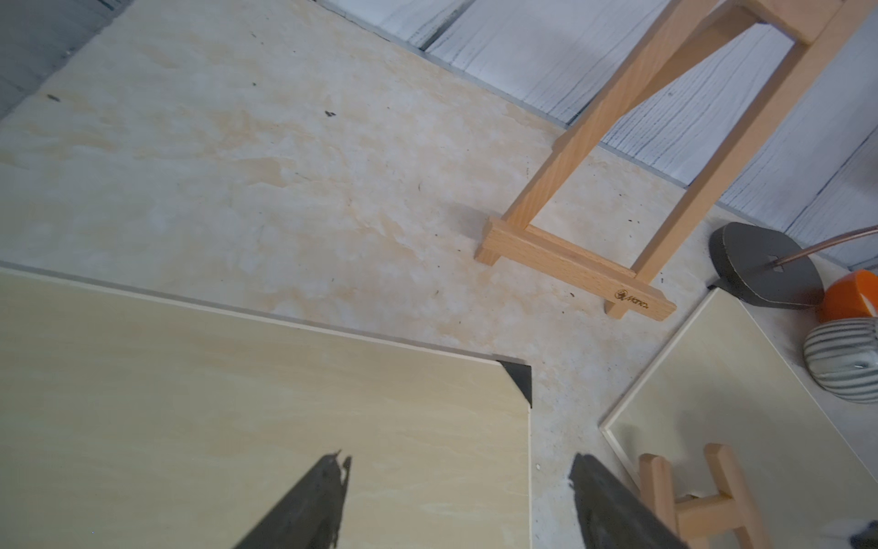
sideways move needed to align with the small wooden easel at pixel (690,31), in centimetres? 14.5 centimetres right.
How far is the small wooden easel at pixel (690,31) from where the picture was taken, in centimetres? 18.6 centimetres.
